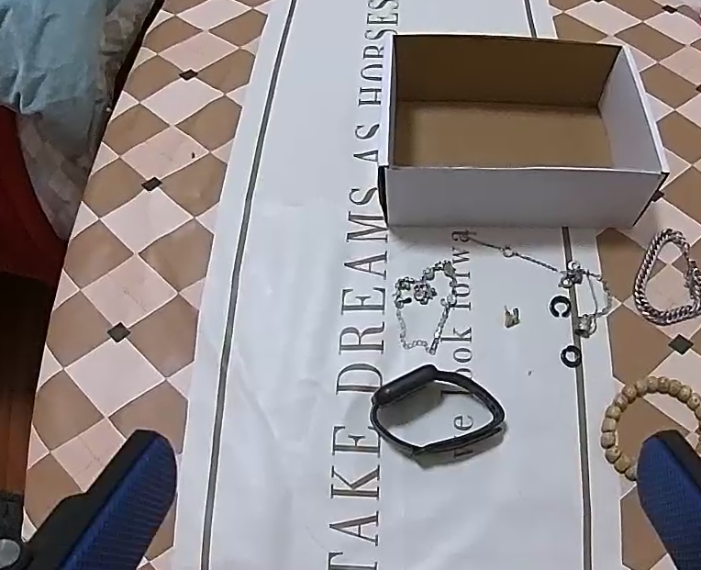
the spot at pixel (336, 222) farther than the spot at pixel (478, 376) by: 0.053 m
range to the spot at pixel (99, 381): 0.355 m
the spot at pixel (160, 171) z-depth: 0.422 m
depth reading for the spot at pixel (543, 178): 0.317 m
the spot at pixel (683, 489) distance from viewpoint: 0.085 m
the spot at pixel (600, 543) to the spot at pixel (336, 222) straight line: 0.272 m
